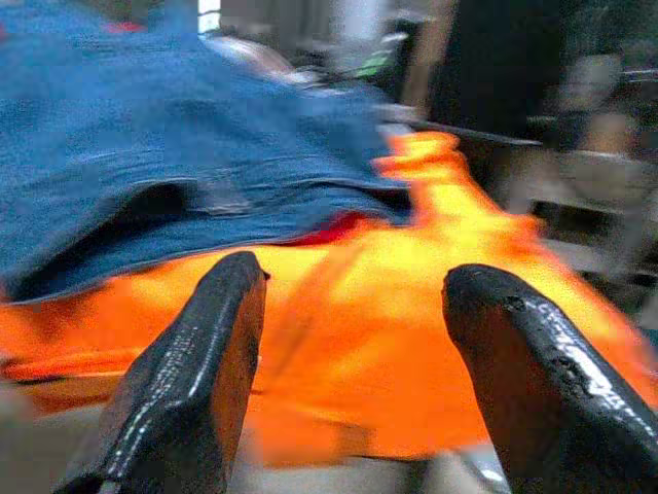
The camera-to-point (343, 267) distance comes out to 10.2 inches.
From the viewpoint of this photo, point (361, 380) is 9.7 inches away.
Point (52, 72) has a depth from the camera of 12.8 inches.
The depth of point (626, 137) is 32.2 inches.
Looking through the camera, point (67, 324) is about 9.0 inches away.
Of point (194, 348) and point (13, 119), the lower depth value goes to point (194, 348).
